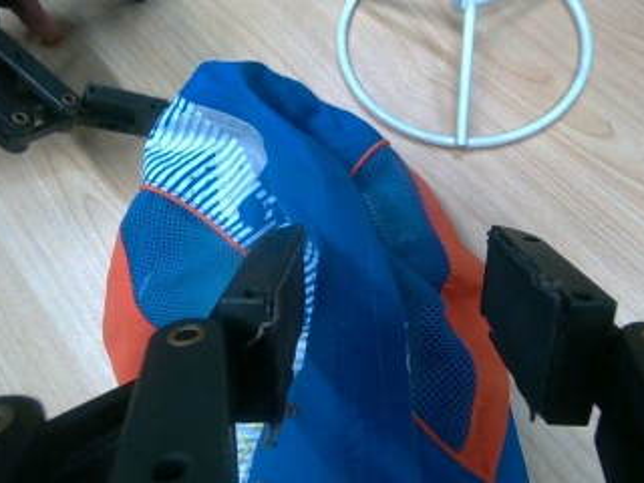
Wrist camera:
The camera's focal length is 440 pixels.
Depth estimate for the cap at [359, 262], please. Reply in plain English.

The cap at [359, 262] lies at roughly 11.8 cm from the camera.

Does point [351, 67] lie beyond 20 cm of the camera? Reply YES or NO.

YES

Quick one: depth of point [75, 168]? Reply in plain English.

Along the camera's viewing axis, point [75, 168] is 24.3 cm out.

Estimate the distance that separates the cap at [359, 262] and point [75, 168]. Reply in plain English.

The vector from the cap at [359, 262] to point [75, 168] has a length of 19.5 cm.

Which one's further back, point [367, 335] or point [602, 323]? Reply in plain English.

Of point [367, 335] and point [602, 323], the more remote from the camera is point [367, 335].

